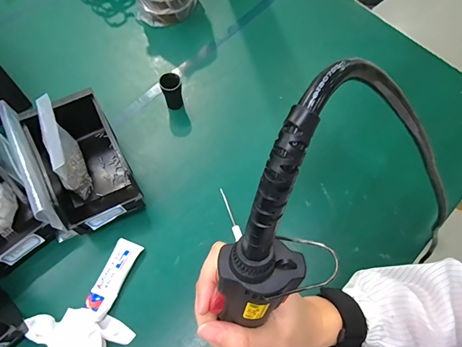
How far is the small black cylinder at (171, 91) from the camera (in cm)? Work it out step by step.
Endpoints: (167, 72), (177, 109)
Real size ≈ 5.9 cm
Size in the image = √((177 - 167)² + (109 - 72)²) = 38 px
Focal length ≈ 340 px
Depth = focal length × real size / size in the image = 340 × 5.9 / 38 = 52.8 cm
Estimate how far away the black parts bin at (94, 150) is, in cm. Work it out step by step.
Endpoints: (57, 100), (107, 224)
Real size ≈ 18.5 cm
Size in the image = √((107 - 57)² + (224 - 100)²) = 134 px
Depth = focal length × real size / size in the image = 340 × 18.5 / 134 = 46.9 cm
